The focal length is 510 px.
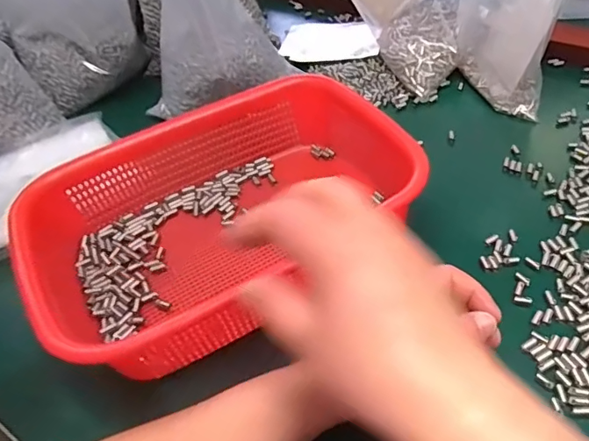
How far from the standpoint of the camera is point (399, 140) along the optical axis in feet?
1.273

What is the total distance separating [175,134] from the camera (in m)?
0.466

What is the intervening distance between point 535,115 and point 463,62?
0.362 ft

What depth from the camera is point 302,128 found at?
1.664ft

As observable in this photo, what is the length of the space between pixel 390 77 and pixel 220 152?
0.217m

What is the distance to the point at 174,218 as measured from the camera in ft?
1.561

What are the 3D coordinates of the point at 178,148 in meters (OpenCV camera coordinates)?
(-0.100, -0.064, 0.474)

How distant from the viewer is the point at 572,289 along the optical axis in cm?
34.8

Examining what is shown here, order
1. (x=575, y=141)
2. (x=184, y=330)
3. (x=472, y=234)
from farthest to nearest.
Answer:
1. (x=575, y=141)
2. (x=472, y=234)
3. (x=184, y=330)

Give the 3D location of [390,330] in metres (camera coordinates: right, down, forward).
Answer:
(0.036, 0.041, 0.183)

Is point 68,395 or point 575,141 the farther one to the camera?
point 575,141

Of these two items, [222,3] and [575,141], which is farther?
[222,3]

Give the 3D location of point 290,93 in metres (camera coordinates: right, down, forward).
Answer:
(-0.001, -0.119, 0.483)

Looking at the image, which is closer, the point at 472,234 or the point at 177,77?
the point at 472,234

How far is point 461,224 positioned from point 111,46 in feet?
1.386

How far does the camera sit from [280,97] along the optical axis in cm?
48.9

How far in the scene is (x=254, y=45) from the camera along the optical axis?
1.783ft

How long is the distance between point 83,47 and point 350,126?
0.329m

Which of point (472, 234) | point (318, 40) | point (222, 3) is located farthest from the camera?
point (318, 40)

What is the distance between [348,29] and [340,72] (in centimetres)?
12.1

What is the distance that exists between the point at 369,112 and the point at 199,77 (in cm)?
20.0

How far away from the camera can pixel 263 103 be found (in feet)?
1.596

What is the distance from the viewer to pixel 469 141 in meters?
0.493
